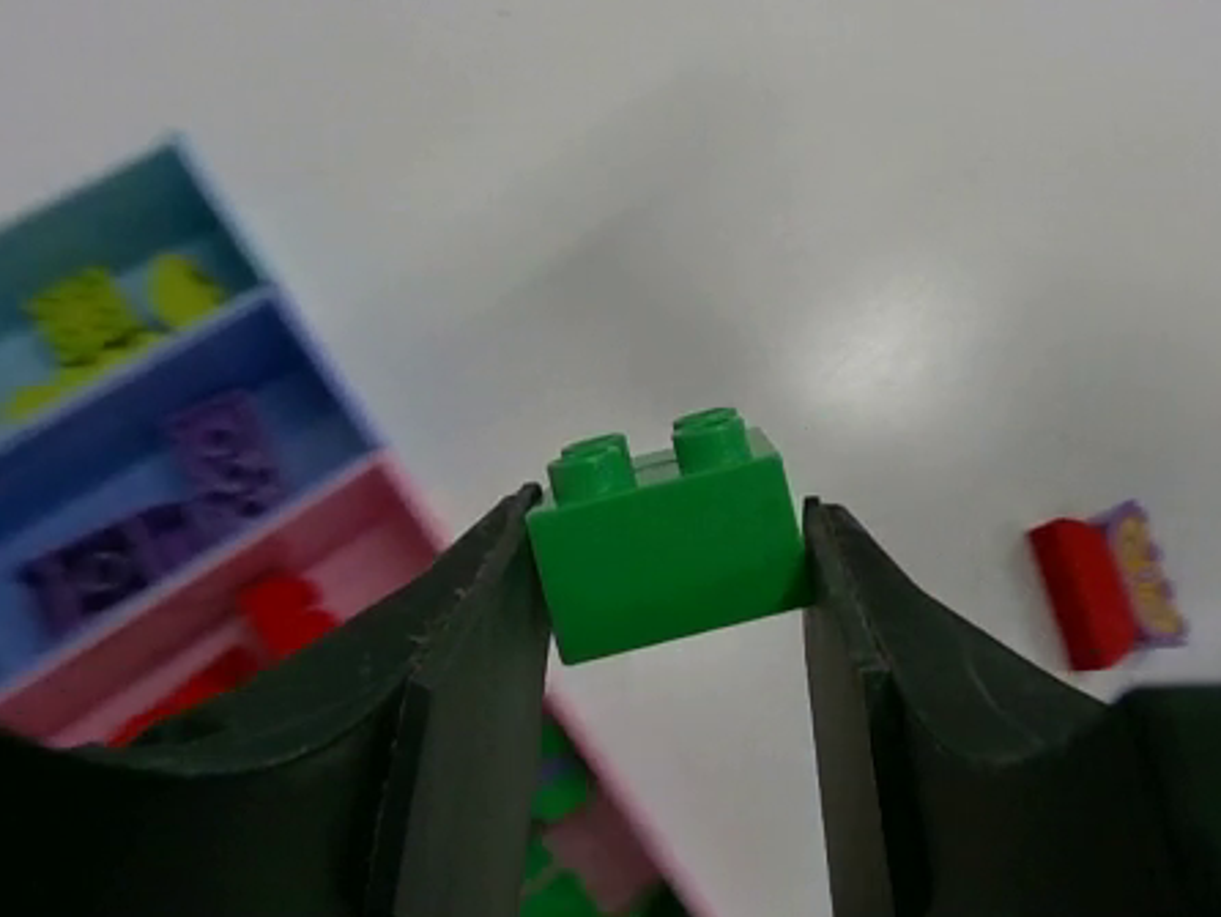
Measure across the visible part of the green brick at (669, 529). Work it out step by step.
Real size ≈ 3.1 cm
Endpoints: (538, 562), (788, 500)
Size in pixels = √((788 - 538)² + (562 - 500)²) = 258 px
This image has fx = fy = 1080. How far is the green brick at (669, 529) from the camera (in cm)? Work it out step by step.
Depth = focal length · real size / size in pixels = 1080 · 3.1 / 258 = 13.0 cm
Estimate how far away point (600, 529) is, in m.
0.132
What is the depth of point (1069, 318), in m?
0.508
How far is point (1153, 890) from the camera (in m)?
0.036
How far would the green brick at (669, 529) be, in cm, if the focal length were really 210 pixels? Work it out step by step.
Depth = focal length · real size / size in pixels = 210 · 3.1 / 258 = 2.5 cm
